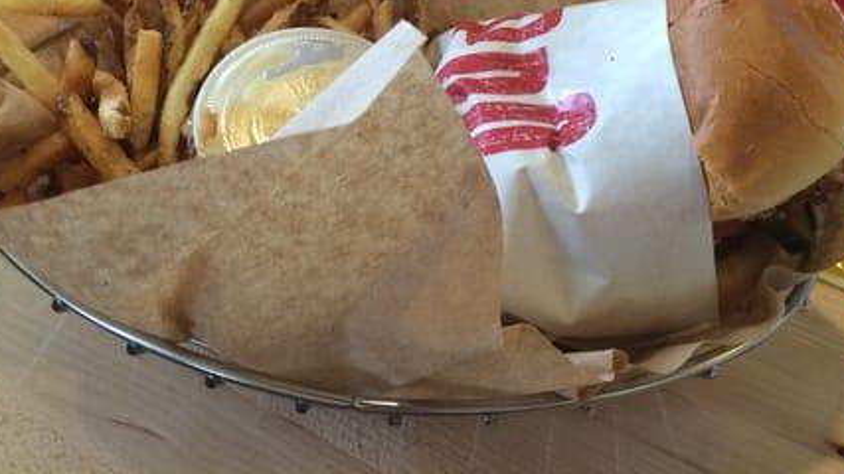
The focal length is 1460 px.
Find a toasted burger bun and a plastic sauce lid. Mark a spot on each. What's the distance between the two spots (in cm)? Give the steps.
Toasted burger bun: pixel (765, 78), depth ~ 45.2 cm
Plastic sauce lid: pixel (267, 85), depth ~ 52.1 cm
Offset across the image ~ 16.0 cm
Depth offset = 52.1 - 45.2 = 6.9 cm
Distance = sqrt(offset across the image**2 + depth offset**2) = sqrt(16.0**2 + 6.9**2) = 17.4 cm
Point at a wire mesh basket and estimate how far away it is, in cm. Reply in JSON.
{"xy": [390, 403], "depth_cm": 43.2}
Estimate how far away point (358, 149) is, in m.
0.397
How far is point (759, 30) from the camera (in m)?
0.460
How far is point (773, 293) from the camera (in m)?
0.467
